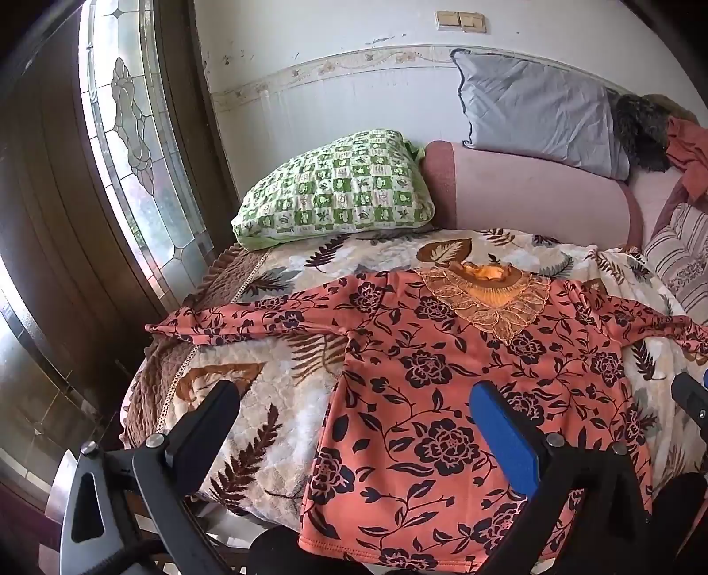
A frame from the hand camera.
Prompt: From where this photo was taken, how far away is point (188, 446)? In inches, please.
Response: ~2.5 inches

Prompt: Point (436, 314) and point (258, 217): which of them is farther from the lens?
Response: Point (258, 217)

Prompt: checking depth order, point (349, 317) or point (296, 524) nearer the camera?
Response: Point (296, 524)

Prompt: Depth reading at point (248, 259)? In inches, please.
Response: ~26.2 inches

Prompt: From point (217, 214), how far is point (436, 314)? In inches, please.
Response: ~40.6 inches

